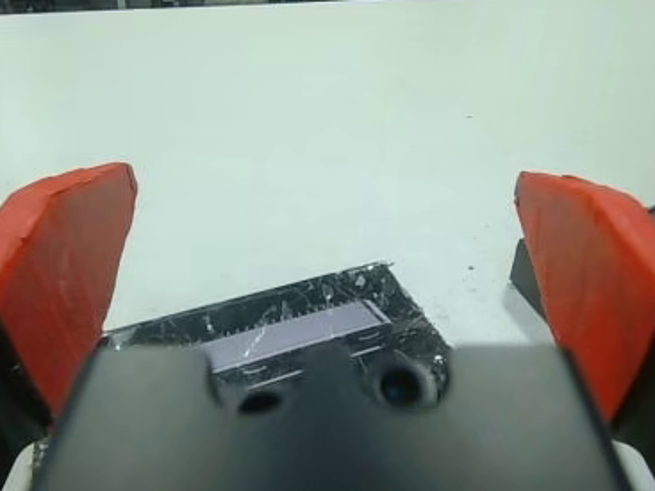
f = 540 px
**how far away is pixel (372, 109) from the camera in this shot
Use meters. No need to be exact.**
0.37

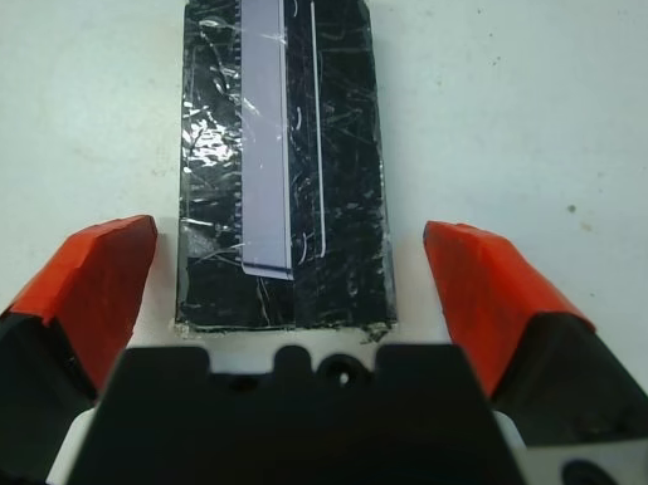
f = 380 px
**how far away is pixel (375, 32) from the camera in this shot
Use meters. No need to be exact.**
0.15

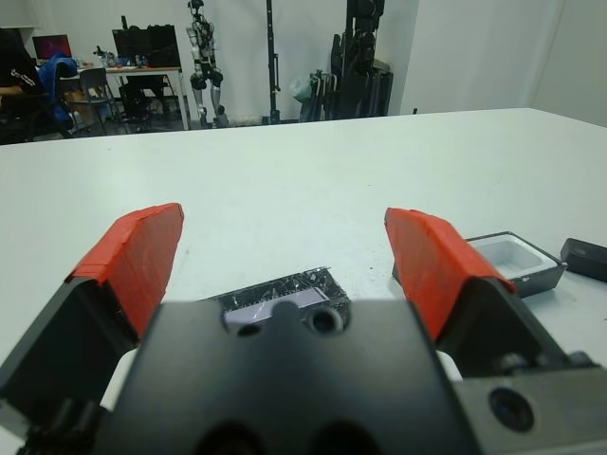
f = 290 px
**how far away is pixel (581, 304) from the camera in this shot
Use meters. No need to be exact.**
0.21

